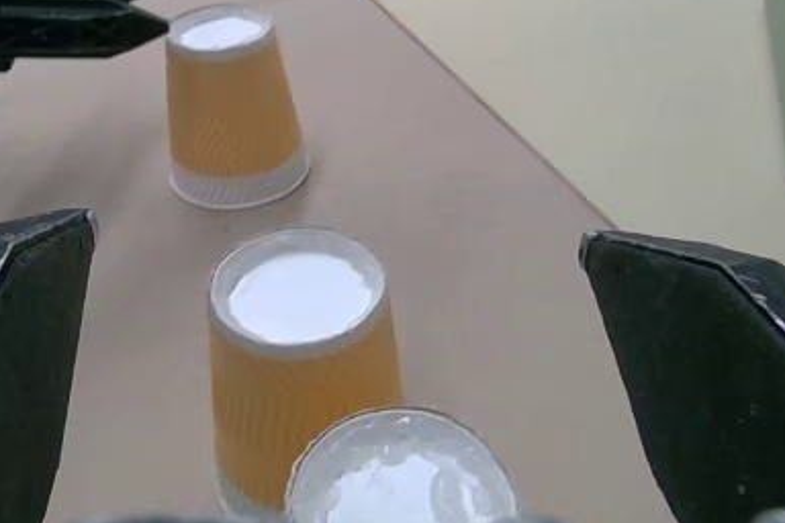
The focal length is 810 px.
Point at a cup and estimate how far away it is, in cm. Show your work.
Position in the image: (240, 154)
Edge pixels: (235, 6), (241, 206)
Apparent span = √((241 − 235)² + (206 − 6)²) = 200 px
Actual span ≈ 9.9 cm
Depth = focal length × actual span ÷ apparent span = 810 × 9.9 ÷ 200 = 40.1 cm
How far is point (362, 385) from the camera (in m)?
0.232
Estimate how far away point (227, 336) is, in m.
0.230
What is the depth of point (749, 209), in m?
0.381
